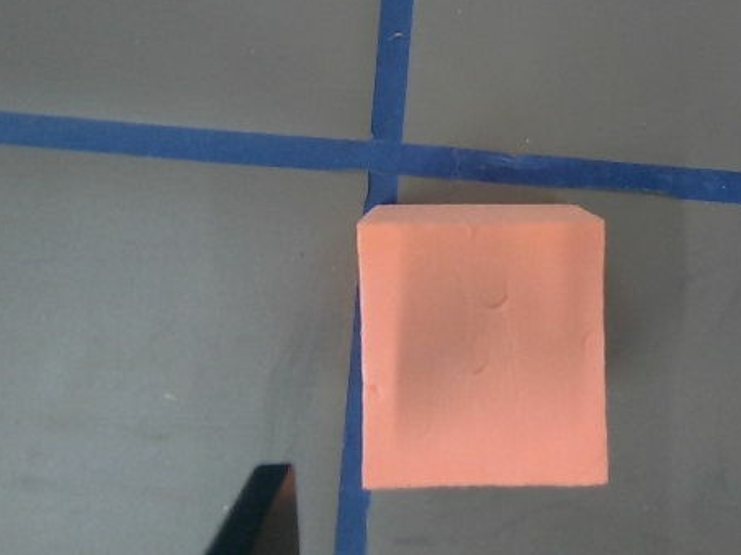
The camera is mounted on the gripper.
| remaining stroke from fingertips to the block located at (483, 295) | 1.8 cm |
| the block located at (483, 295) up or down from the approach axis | up |
